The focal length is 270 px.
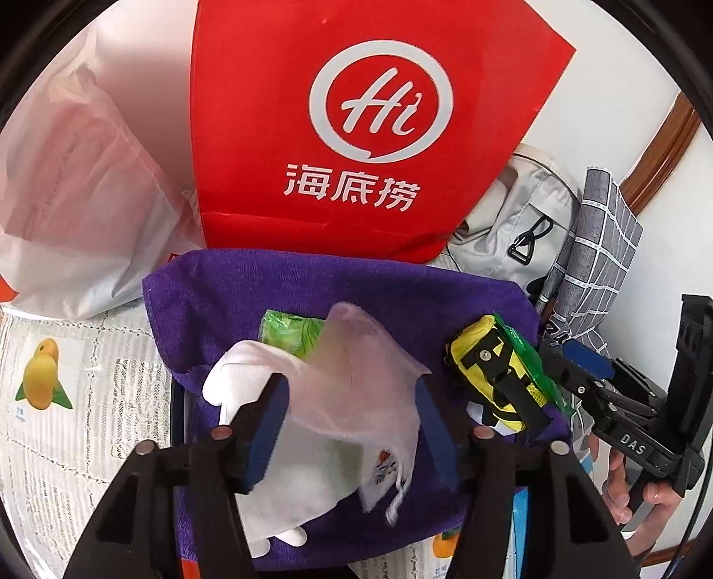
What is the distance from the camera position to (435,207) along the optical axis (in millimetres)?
203

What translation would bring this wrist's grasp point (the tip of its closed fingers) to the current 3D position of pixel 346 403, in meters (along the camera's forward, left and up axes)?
(0.013, 0.003, -0.017)

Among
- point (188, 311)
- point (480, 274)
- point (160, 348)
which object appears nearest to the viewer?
point (160, 348)

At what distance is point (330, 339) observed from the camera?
177 millimetres

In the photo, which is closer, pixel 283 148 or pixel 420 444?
pixel 283 148

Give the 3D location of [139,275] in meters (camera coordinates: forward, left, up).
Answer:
(0.157, 0.157, 0.025)

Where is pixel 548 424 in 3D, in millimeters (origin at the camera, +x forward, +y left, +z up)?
(160, -155, -91)

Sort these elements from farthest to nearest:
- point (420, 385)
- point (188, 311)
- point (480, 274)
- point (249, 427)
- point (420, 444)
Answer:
point (480, 274) > point (420, 444) > point (188, 311) > point (420, 385) > point (249, 427)

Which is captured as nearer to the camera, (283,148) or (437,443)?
(437,443)

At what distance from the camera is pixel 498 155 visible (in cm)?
15.9

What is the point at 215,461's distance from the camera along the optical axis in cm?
6.2

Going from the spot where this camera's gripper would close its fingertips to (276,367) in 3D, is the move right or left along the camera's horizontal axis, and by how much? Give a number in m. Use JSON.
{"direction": "left", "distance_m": 0.038}

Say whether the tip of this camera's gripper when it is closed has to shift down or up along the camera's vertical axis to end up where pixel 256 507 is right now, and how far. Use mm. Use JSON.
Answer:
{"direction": "down", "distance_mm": 52}

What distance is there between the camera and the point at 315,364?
16.0cm

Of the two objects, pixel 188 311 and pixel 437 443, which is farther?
pixel 188 311

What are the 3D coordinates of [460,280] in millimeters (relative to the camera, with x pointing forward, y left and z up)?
(250, -106, 28)

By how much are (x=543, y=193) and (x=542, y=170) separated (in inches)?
1.07

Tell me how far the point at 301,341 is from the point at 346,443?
0.072 meters

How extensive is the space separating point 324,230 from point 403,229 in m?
0.066

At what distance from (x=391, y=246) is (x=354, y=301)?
0.060m

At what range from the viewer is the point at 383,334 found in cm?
20.0

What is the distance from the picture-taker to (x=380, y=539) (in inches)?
5.27

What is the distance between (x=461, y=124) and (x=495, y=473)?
0.185 meters

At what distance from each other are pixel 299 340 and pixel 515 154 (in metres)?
0.258

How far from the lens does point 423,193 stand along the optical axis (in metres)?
0.189

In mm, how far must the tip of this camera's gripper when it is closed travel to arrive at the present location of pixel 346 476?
53

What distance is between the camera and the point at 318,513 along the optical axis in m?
0.108
